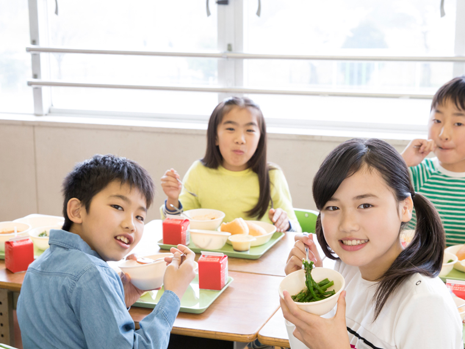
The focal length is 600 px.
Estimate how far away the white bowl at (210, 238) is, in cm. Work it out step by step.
Edge pixels: (190, 231), (230, 235)
Physical span: about 13.8 cm
Apparent span = sqrt((230 - 190)^2 + (235 - 231)^2) = 40 px
Distance from the camera = focal length * physical span / apparent span = 600 * 13.8 / 40 = 207.0 cm
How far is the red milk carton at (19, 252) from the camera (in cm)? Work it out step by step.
Edge pixels: (19, 237), (19, 271)
Physical span: about 10.6 cm
Apparent span = 271 - 237 = 34 px
Distance from the camera = focal length * physical span / apparent span = 600 * 10.6 / 34 = 187.1 cm
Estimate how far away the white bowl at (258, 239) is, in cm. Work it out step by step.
Edge pixels: (227, 243), (276, 229)
Physical span: about 18.1 cm
Apparent span = sqrt((276 - 227)^2 + (243 - 229)^2) = 51 px
Distance from the camera = focal length * physical span / apparent span = 600 * 18.1 / 51 = 212.9 cm
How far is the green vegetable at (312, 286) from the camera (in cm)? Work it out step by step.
Edge pixels: (292, 295), (332, 295)
Physical span: about 8.2 cm
Apparent span = 332 - 292 = 40 px
Distance from the camera = focal length * physical span / apparent span = 600 * 8.2 / 40 = 123.0 cm
